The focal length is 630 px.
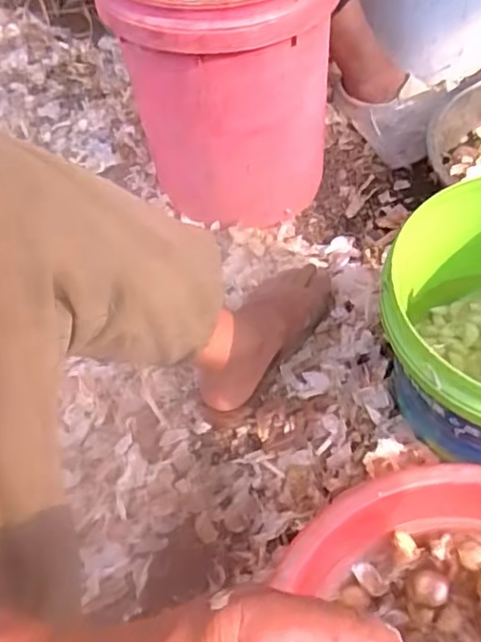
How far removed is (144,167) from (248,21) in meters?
0.48

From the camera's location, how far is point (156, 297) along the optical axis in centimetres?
53.2

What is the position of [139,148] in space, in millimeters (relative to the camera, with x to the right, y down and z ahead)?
(-182, -312, 1121)

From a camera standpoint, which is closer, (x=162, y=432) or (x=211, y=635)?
(x=211, y=635)

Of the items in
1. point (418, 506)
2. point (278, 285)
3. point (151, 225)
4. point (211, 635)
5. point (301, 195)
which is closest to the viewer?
point (211, 635)

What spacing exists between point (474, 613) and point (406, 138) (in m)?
0.71

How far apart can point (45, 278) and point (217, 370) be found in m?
0.38

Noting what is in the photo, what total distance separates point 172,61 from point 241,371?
0.38m

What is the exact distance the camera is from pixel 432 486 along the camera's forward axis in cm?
59.7

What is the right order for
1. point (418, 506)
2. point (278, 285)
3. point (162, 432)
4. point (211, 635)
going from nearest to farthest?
point (211, 635), point (418, 506), point (162, 432), point (278, 285)

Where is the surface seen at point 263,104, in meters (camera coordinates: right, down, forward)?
(0.029, -0.271, 0.766)

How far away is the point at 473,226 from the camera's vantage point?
661 millimetres

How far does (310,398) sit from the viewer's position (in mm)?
774

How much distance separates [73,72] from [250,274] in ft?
2.48

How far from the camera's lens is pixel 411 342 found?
1.741ft

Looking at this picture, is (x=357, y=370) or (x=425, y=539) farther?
(x=357, y=370)

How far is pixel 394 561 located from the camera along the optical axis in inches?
23.59

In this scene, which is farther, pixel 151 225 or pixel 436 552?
pixel 436 552

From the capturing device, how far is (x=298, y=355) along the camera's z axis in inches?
32.91

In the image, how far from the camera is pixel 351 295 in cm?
84.4

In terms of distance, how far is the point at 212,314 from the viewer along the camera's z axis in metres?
0.64

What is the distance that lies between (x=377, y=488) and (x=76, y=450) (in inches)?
15.33

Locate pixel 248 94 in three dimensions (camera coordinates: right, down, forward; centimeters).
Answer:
(1.0, -27.8, 74.9)
